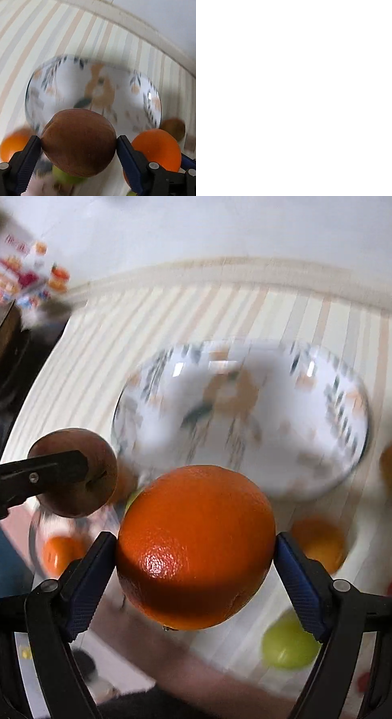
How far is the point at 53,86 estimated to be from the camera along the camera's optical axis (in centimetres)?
24.5

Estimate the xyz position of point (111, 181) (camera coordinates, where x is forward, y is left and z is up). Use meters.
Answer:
(0.257, -0.033, -0.170)

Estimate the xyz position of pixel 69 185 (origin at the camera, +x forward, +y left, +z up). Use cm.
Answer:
(22.7, 4.9, -16.4)

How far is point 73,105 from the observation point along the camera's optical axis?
0.830 feet

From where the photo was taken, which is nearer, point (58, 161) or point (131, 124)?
point (58, 161)

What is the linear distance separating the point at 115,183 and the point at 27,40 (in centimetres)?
35.2

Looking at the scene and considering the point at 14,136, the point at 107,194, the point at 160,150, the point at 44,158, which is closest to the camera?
the point at 160,150

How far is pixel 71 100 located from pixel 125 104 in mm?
112

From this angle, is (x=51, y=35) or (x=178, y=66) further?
(x=178, y=66)

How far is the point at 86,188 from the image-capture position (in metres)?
0.237

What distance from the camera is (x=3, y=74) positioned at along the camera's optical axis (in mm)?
223

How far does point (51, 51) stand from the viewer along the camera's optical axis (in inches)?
10.53

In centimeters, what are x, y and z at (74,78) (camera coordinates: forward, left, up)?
(26.1, 4.4, 3.7)

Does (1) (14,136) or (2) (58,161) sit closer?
(2) (58,161)

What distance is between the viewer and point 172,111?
0.350 m

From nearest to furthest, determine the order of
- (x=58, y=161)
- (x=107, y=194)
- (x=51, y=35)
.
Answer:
1. (x=58, y=161)
2. (x=107, y=194)
3. (x=51, y=35)

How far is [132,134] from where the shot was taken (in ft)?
0.925

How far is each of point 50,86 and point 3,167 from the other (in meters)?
0.192

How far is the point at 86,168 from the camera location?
0.099m

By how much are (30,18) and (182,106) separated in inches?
18.31

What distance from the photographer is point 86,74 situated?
26.9 centimetres

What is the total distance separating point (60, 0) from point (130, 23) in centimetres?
19.2

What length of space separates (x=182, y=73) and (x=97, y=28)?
299 mm
